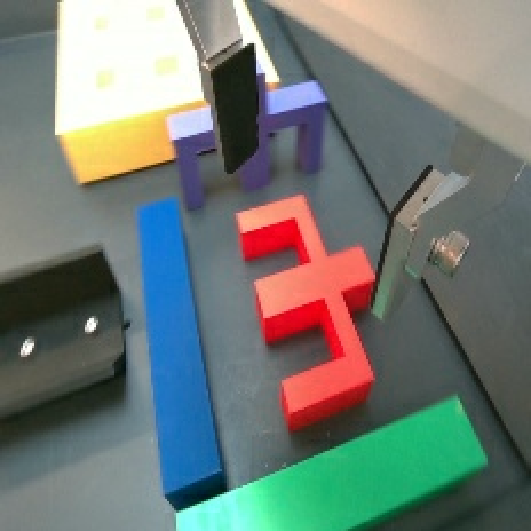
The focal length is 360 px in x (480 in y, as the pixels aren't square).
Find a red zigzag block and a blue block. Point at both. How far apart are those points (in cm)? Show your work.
Red zigzag block: pixel (323, 289), depth ≈ 30.4 cm
Blue block: pixel (193, 470), depth ≈ 22.9 cm
Offset across the image ≈ 12.7 cm
Depth offset = 30.4 - 22.9 = 7.5 cm
Distance = √(offset across the image² + depth offset²) = √(12.7² + 7.5²) = 14.7 cm
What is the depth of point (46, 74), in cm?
49.2
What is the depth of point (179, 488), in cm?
22.4
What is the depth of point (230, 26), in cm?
13.8
